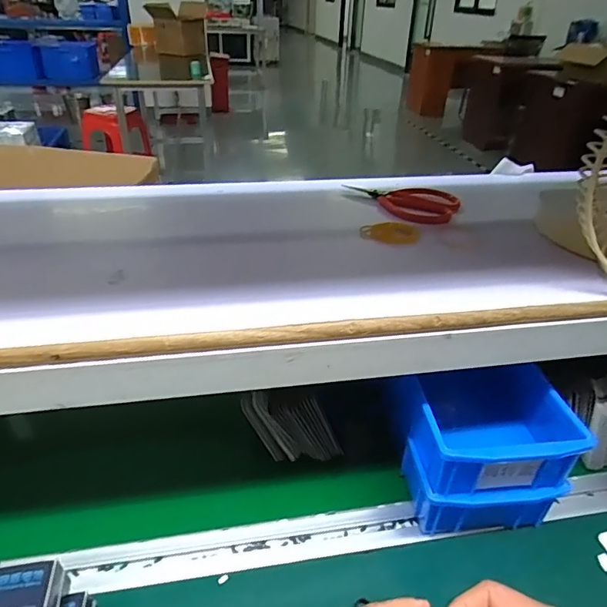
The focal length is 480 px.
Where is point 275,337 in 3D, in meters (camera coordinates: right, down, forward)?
(-0.020, 0.025, 0.349)

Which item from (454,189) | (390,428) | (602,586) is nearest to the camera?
(602,586)

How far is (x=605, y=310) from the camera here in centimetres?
39.0

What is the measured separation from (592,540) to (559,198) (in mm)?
327

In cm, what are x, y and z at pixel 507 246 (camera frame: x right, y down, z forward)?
(20.0, -5.6, 47.6)

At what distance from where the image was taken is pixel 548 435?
463mm

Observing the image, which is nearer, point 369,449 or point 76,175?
point 369,449

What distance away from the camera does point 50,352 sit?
32.2cm

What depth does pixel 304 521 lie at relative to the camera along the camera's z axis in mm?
476

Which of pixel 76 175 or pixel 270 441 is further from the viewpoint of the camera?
pixel 76 175

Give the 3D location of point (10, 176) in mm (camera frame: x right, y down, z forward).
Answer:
(-1079, -467, 1784)

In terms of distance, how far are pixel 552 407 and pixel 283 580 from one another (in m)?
0.291

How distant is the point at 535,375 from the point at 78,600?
1.400 feet

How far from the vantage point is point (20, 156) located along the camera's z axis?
175.6cm

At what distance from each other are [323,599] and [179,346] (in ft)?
0.825

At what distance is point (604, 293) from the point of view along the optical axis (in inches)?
16.06

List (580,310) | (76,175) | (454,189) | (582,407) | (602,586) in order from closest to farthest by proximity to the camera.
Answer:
(580,310) < (602,586) < (582,407) < (454,189) < (76,175)

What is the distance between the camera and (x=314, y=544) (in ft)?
1.500

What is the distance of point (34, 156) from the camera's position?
1.751 metres

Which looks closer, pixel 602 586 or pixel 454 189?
pixel 602 586

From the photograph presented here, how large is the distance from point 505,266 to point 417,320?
0.518ft

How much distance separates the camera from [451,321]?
371 mm

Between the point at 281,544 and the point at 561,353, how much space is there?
1.109 ft
